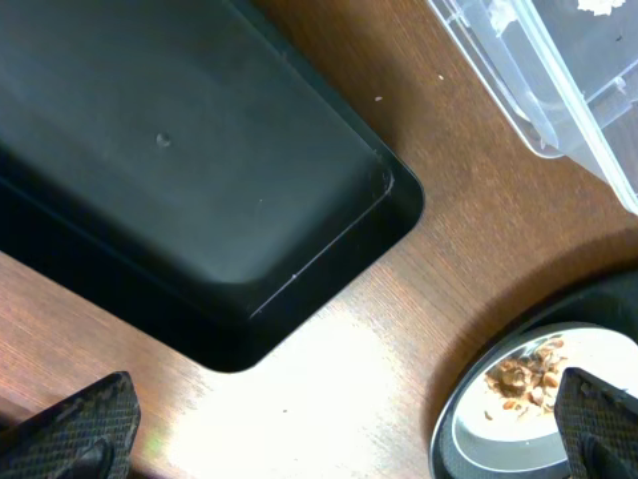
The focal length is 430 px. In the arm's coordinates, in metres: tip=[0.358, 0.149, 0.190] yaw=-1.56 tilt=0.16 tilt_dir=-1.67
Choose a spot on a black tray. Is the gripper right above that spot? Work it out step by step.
Black tray: pixel (153, 157)
Where the gripper would land: (302, 152)
Gap right in the picture: about -0.089 m
Gap up in the picture: about 0.000 m
Picture right, in the arm's axes = (cos(yaw), sin(yaw)) = (cos(-1.56), sin(-1.56)) = (0.011, -1.000)
Picture up, in the arm's axes = (-sin(yaw), cos(yaw)) = (1.000, 0.011)
Move = gap right * picture right + gap up * picture up = -0.089 * (0.011, -1.000) + 0.000 * (1.000, 0.011) = (-0.001, 0.089) m
New position = tip + move = (0.358, 0.149) + (-0.001, 0.089) = (0.357, 0.238) m
Length of the move = sqrt((-0.001)^2 + 0.089^2) = 0.089 m
Lined up (within 0.02 m)? 0.089 >= 0.02, so no
